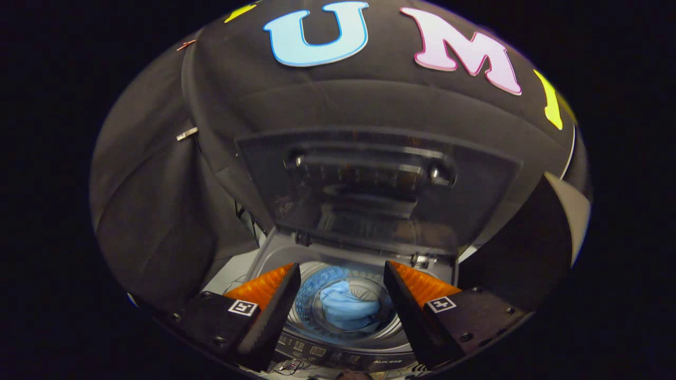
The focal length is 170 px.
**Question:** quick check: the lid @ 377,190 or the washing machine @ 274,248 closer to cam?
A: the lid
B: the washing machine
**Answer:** A: the lid

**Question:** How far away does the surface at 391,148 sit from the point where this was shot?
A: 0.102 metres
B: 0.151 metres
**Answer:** B: 0.151 metres

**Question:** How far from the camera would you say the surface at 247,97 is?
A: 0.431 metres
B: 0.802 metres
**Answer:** A: 0.431 metres

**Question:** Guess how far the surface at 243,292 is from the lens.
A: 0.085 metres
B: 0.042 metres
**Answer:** A: 0.085 metres

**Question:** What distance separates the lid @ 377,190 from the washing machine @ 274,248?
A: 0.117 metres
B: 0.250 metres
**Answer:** B: 0.250 metres

